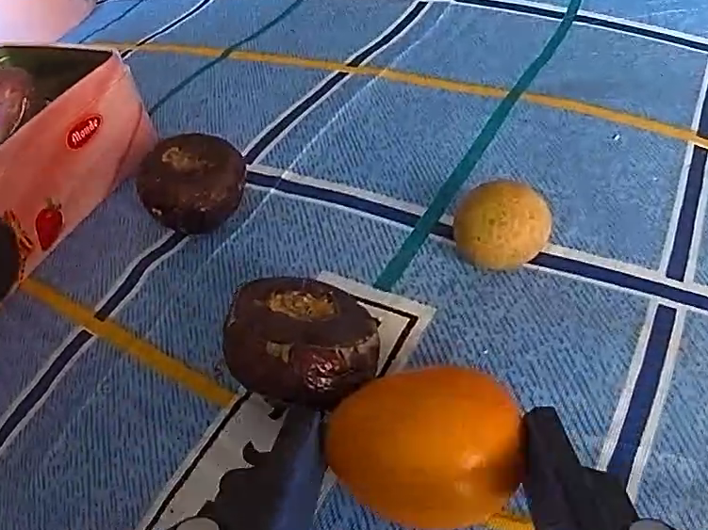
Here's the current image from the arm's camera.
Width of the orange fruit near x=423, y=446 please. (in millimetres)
Around 39 mm, I'd say.

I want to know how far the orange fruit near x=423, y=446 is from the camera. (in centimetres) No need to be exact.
It's 10 cm away.

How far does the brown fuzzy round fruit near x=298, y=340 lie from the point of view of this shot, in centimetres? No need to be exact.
13 cm, roughly.

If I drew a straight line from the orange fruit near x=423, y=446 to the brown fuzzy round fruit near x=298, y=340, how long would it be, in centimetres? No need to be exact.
Best guess: 4 cm.

